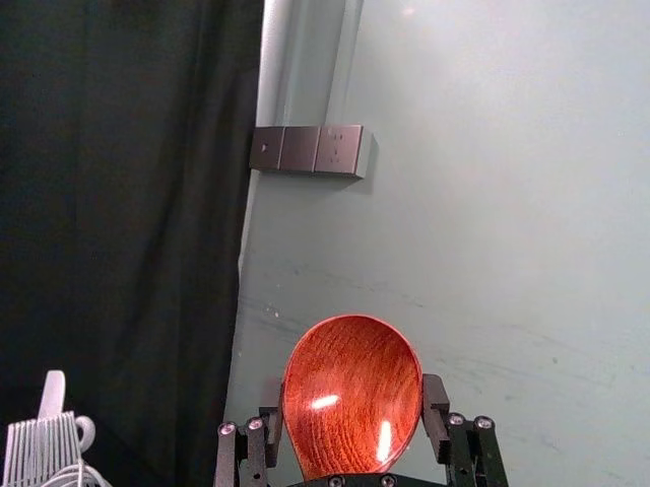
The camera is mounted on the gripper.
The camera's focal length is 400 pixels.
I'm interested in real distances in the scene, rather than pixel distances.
The distance separating the spot at pixel (202, 144) and the spot at pixel (482, 212) is roughly 0.546 m.
The camera is separated from the spot at pixel (482, 212) by 0.603 m.
The estimated depth of the spot at pixel (254, 66) from the camera is 0.811 m.
The spot at pixel (271, 197) sits 0.842 m from the camera.
The camera sees the spot at pixel (574, 149) at a depth of 0.537 m.
The spot at pixel (118, 107) has a depth from the camera of 0.705 m.
The distance separating the spot at pixel (271, 197) and the spot at pixel (118, 107) is roughly 0.324 m.
